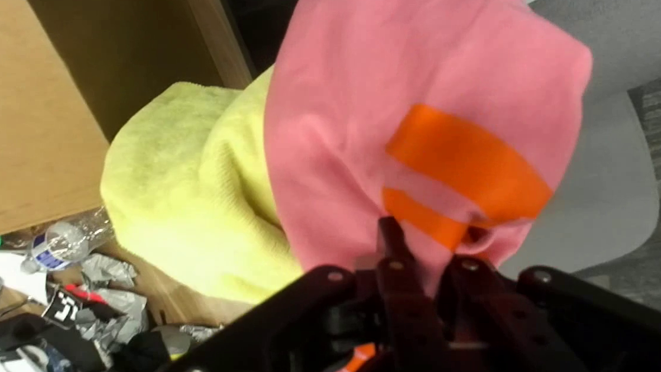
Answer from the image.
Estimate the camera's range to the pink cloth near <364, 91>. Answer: About 16.1 cm.
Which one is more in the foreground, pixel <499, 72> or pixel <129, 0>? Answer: Pixel <499, 72>.
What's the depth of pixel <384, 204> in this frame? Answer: About 14.9 cm.
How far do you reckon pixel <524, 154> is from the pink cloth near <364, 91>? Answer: About 6.0 cm.
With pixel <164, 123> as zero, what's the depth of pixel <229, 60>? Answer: About 25.2 cm.
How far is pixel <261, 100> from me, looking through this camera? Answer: About 21.0 cm.
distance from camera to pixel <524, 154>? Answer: About 13.7 cm.
